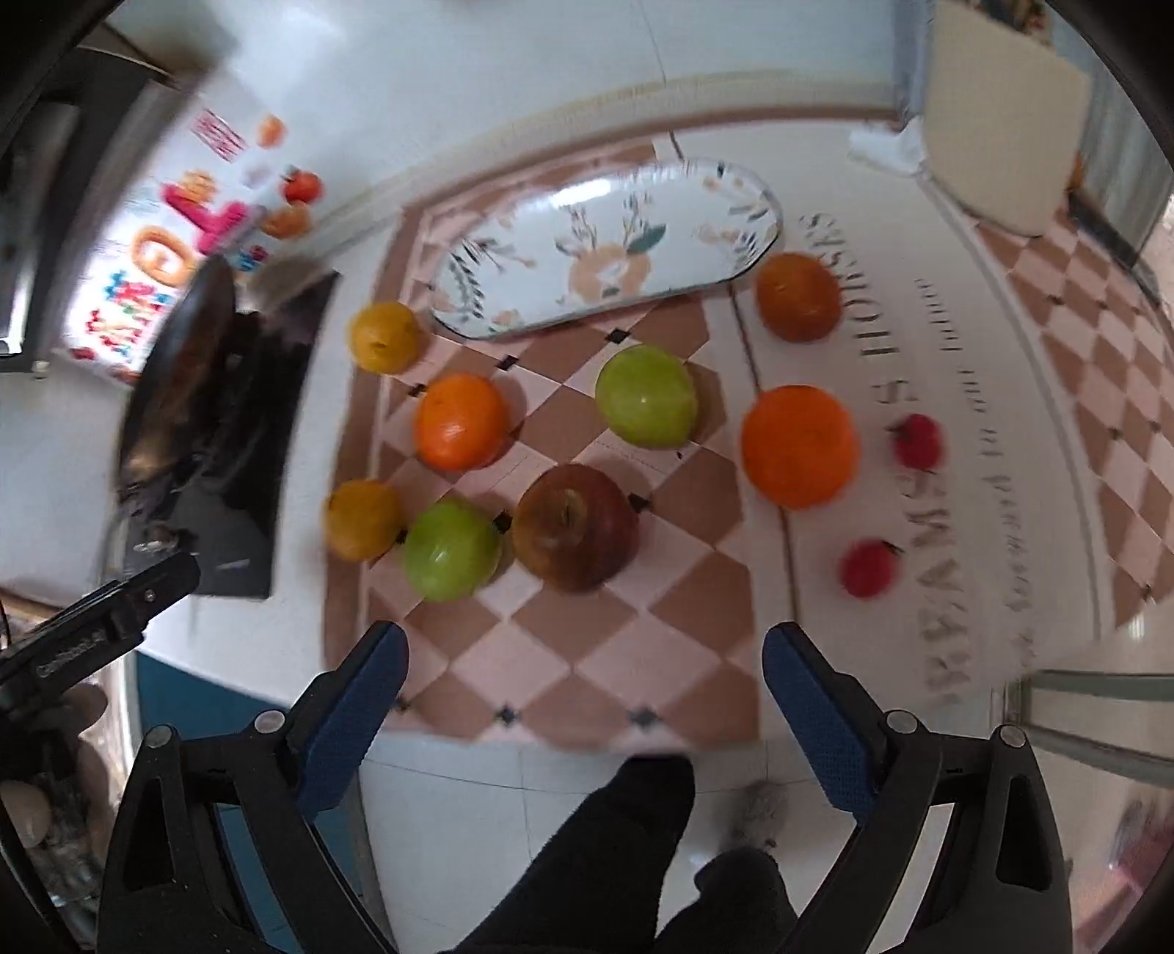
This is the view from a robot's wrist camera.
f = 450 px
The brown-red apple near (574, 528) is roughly six centimetres across.
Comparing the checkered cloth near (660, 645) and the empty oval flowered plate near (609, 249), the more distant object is the empty oval flowered plate.
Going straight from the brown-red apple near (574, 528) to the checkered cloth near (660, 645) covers eight centimetres.
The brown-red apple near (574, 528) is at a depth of twenty-one centimetres.
